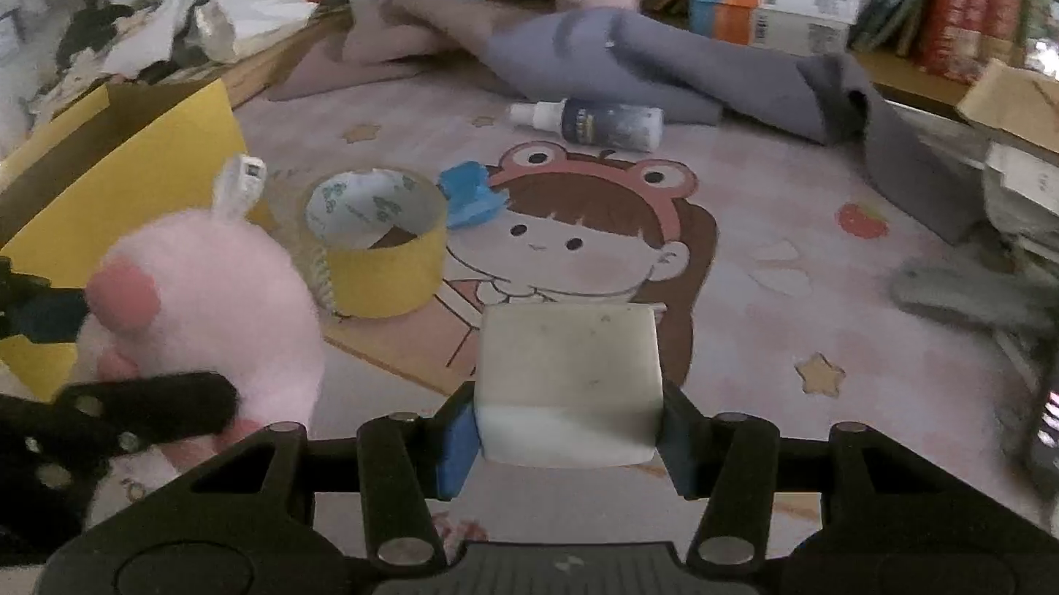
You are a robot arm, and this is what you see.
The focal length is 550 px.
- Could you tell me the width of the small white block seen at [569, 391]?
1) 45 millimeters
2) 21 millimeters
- 1)
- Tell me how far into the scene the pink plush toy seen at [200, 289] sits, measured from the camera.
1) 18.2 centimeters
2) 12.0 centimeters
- 2)
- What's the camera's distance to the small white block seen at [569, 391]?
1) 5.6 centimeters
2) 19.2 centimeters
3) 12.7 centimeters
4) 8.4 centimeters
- 3)
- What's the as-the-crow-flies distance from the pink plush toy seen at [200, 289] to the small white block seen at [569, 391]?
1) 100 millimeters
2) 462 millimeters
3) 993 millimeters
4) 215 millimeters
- 1)
